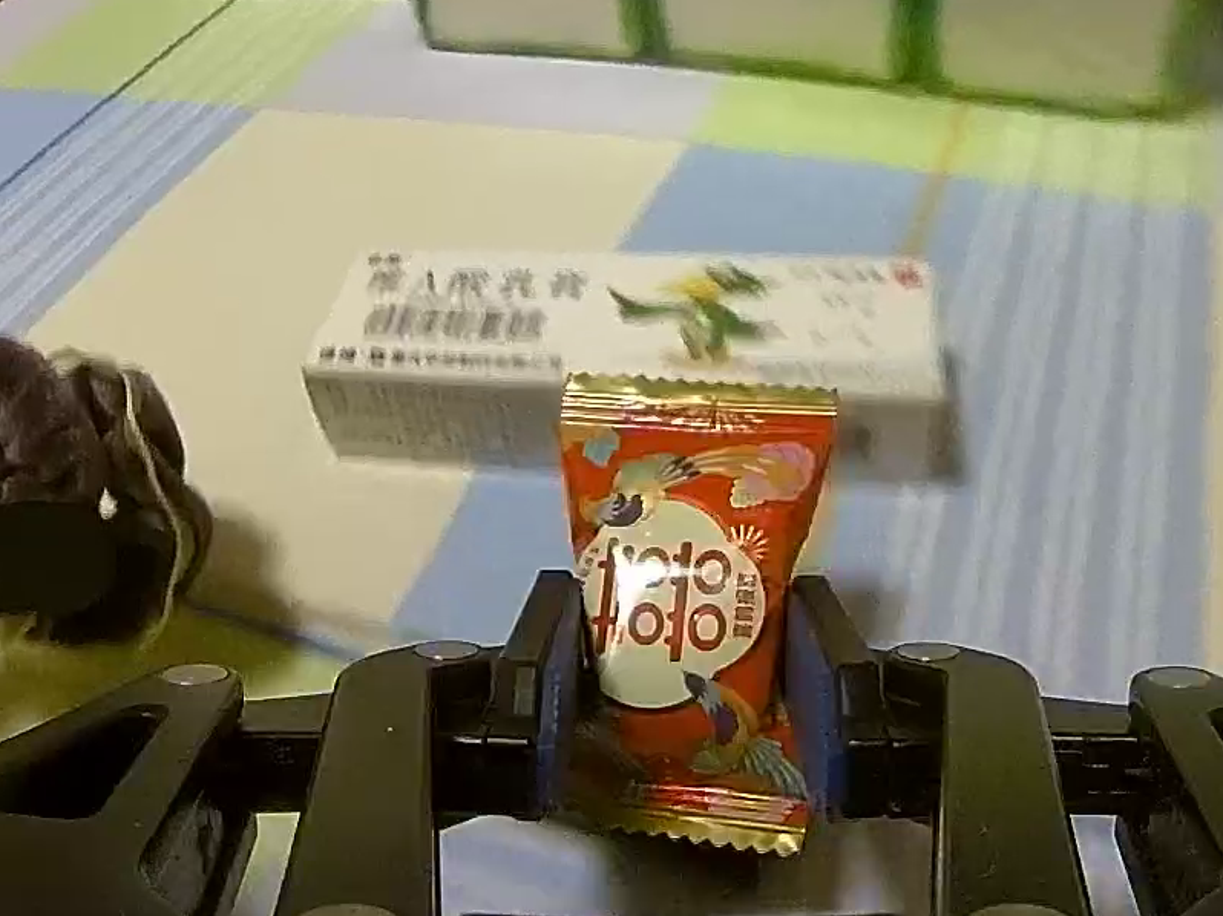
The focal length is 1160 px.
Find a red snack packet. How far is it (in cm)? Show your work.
Pixel: (687, 481)
Edges: (669, 836), (699, 383)
Apparent size = √((699 − 669)² + (836 − 383)²) = 454 px
True size ≈ 5.8 cm
Distance from the camera = focal length × true size ÷ apparent size = 1160 × 5.8 ÷ 454 = 14.8 cm
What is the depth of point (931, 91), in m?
0.329
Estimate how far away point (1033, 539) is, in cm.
20.9
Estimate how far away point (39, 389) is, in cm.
17.3
